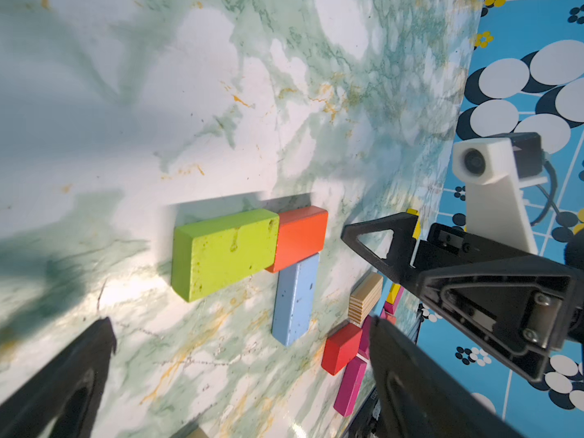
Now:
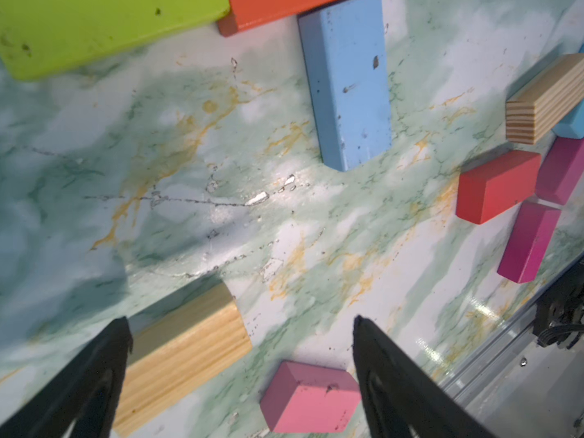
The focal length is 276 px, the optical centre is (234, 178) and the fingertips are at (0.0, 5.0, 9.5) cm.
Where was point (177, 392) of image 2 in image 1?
out of view
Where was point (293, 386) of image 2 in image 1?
out of view
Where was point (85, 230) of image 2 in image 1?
[143, 388]
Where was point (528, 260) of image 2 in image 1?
[350, 397]
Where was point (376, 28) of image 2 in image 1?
[315, 270]
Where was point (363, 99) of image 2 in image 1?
[303, 304]
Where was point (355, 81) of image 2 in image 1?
[303, 296]
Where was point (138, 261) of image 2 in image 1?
[160, 412]
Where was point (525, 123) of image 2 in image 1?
[357, 311]
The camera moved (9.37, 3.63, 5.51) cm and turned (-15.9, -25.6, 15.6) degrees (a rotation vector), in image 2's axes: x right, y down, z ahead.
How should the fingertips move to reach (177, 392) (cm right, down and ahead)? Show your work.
In image 1: out of view, so can't triangulate
Depth by eye ≈ 11.4 cm
Right of the camera ≈ -2.4 cm
Down from the camera ≈ 8.3 cm
From the fingertips = (right, down, depth) - fingertips = (-2.4, 8.3, 11.4) - (0.0, 5.0, 9.5) = (-2.4, 3.3, 1.9) cm
Would closing now pinch that exact spot? no
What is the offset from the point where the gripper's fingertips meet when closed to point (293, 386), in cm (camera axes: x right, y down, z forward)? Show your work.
In image 1: out of view, so can't triangulate
Depth by eye ≈ 14.5 cm
Right of the camera ≈ 3.0 cm
Down from the camera ≈ 10.3 cm
From the fingertips = (right, down, depth) - fingertips = (3.0, 10.3, 14.5) - (0.0, 5.0, 9.5) = (3.0, 5.3, 5.0) cm
Would closing now pinch that exact spot? no
